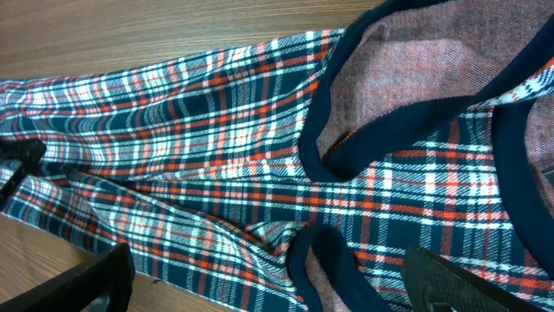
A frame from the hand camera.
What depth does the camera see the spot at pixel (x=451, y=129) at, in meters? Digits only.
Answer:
0.170
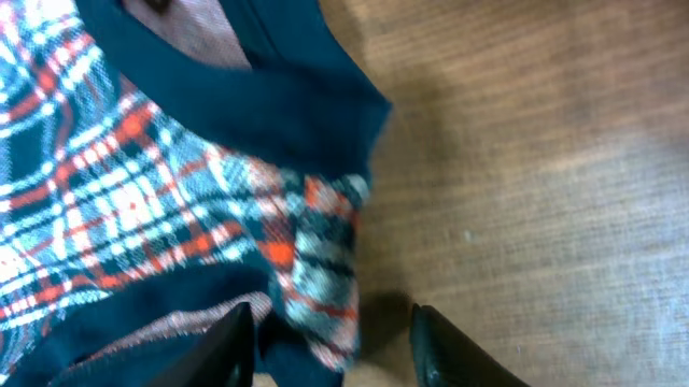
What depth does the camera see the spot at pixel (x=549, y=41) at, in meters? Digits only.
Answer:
0.086
